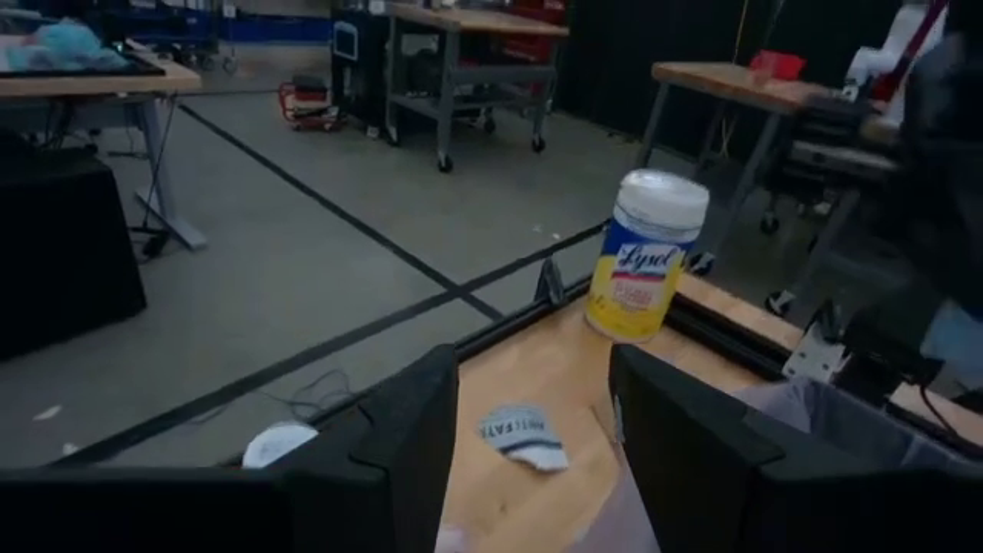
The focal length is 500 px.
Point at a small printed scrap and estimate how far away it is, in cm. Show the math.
Location: (516, 432)
Opposite edges: (486, 417), (563, 448)
Apparent size = sqrt((563 - 486)**2 + (448 - 417)**2) = 83 px
Actual size ~ 8.6 cm
Depth = focal length * actual size / apparent size = 500 * 8.6 / 83 = 51.8 cm
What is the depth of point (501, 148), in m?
4.264
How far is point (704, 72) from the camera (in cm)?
254.0
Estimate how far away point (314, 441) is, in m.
0.065
